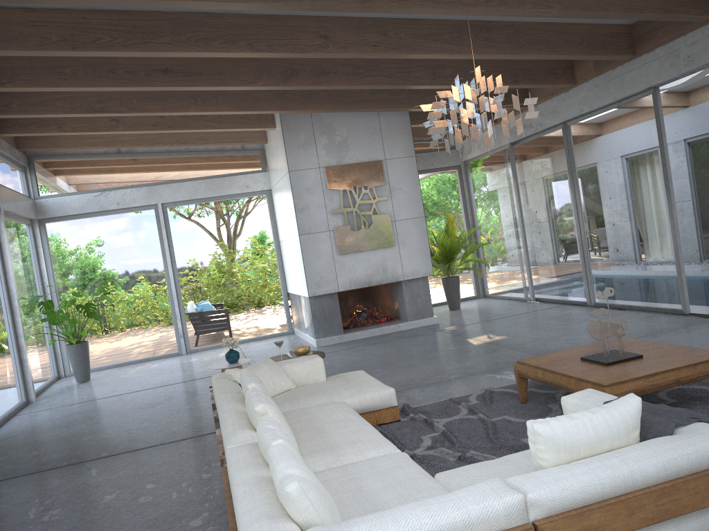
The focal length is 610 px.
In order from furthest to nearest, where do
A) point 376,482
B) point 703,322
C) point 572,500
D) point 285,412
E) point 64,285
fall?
1. point 64,285
2. point 703,322
3. point 285,412
4. point 376,482
5. point 572,500

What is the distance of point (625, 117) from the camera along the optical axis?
25.7 feet

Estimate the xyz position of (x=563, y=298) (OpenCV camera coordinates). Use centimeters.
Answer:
(334, 52, 978)

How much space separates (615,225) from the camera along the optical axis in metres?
8.34

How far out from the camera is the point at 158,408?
6.75m

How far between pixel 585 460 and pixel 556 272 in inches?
313

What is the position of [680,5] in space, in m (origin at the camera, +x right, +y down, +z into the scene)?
(3.19, -2.55, 6.01)

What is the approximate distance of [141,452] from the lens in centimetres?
514

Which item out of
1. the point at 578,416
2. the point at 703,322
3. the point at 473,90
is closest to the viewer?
the point at 578,416

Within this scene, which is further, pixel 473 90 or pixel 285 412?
pixel 285 412

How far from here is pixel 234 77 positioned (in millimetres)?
7224

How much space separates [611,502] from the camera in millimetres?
2138

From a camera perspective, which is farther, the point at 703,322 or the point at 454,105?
the point at 703,322

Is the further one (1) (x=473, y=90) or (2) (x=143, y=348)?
(2) (x=143, y=348)

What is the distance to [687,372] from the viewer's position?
12.8 ft

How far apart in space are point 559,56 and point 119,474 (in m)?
6.22

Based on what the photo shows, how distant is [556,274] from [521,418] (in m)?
5.87

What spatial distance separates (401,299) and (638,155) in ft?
13.3

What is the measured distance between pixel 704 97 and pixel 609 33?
5808 millimetres

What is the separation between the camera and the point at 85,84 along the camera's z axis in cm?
681

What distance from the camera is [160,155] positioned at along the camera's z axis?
10729 millimetres

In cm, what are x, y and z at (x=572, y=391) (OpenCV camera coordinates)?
(146, 85, 411)

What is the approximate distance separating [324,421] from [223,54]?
12.8ft
